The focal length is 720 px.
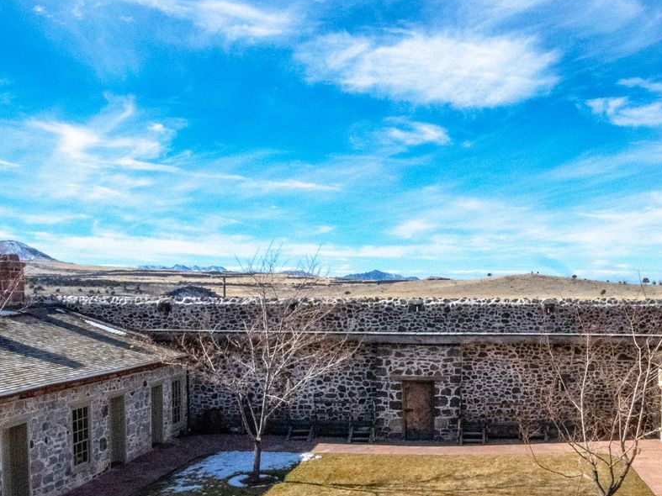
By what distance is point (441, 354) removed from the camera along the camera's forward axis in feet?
66.6

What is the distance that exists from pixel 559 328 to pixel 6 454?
14.7 m

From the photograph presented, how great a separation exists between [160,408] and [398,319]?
7382mm

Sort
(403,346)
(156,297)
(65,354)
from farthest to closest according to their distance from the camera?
(156,297) > (403,346) > (65,354)

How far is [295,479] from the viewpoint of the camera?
627 inches

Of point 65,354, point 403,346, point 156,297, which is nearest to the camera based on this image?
point 65,354

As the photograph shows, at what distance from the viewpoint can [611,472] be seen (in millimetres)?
8671

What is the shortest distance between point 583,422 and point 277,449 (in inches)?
451

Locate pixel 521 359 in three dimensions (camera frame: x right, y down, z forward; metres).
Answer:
(5.51, 3.24, 19.85)

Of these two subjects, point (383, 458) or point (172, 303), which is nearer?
point (383, 458)

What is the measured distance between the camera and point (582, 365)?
18.6 metres

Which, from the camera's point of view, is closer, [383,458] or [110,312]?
[383,458]

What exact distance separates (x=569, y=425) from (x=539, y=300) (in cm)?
446

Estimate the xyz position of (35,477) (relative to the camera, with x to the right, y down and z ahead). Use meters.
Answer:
(-5.57, 4.55, 14.77)

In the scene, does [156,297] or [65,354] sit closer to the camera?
[65,354]

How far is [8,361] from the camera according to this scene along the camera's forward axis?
1533cm

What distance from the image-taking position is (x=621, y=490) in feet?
43.9

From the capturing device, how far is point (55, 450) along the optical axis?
50.8 feet

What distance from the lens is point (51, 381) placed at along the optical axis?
1484cm

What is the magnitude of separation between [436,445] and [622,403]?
994 centimetres

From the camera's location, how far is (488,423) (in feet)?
65.5

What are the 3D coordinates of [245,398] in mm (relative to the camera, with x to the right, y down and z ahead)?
(-2383, 4498, 21362)

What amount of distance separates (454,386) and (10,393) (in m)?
11.3
